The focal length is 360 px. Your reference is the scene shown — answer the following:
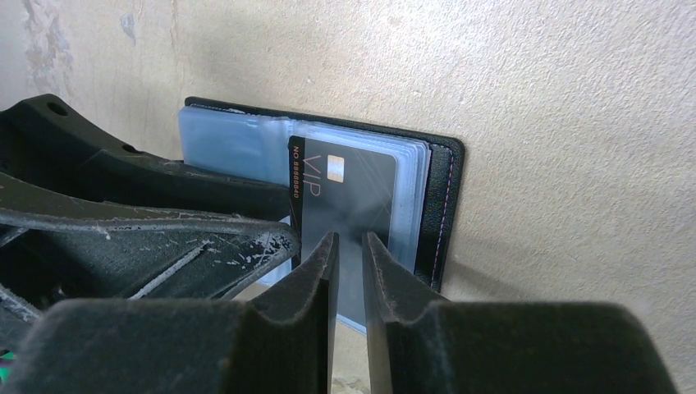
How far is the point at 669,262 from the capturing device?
10.3 centimetres

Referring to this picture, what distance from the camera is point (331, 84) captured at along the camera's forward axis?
0.15 meters

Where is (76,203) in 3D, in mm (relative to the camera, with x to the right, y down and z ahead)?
(-92, 0, 117)

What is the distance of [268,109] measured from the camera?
6.85 inches

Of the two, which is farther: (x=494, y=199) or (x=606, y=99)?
(x=494, y=199)

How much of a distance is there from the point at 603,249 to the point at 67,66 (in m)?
0.38

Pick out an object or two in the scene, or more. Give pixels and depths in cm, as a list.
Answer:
- card (353,181): 14.9 cm

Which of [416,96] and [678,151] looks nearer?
[678,151]

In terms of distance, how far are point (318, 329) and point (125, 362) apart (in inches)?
1.67

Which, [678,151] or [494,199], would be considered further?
[494,199]

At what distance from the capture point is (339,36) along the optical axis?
14.0 cm

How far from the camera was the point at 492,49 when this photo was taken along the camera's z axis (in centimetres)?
11.1

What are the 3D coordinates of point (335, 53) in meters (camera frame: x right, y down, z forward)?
(-0.008, -0.060, 0.144)

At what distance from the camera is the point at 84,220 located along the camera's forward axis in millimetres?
112

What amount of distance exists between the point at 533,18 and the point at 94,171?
17.8cm

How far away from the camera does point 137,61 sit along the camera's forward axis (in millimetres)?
227

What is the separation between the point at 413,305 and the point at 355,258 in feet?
0.29

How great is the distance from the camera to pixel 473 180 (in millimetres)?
128
